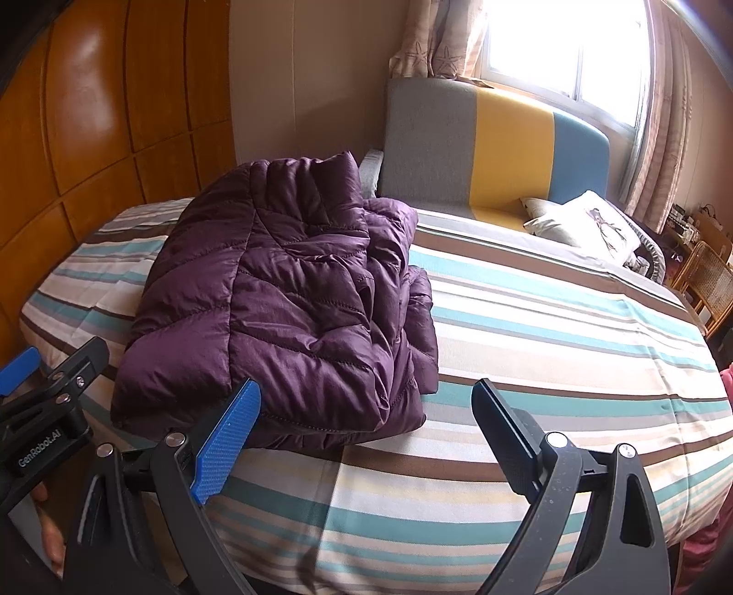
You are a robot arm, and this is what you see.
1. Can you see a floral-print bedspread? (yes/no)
no
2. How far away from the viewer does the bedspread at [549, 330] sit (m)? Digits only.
0.281
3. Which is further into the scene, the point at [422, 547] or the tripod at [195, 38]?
not in frame
